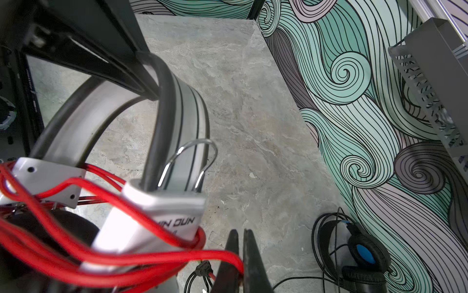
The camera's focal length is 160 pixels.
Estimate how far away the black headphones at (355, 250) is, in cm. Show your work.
Physical size ≈ 17.1 cm
Opposite edges: (332, 278), (369, 234)
Size in pixels = √((369 - 332)² + (278 - 234)²) = 57 px
Depth = focal length · physical size / size in pixels = 160 · 17.1 / 57 = 48.0 cm
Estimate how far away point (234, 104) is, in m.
0.543
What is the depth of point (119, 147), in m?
0.378
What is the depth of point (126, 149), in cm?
38.2
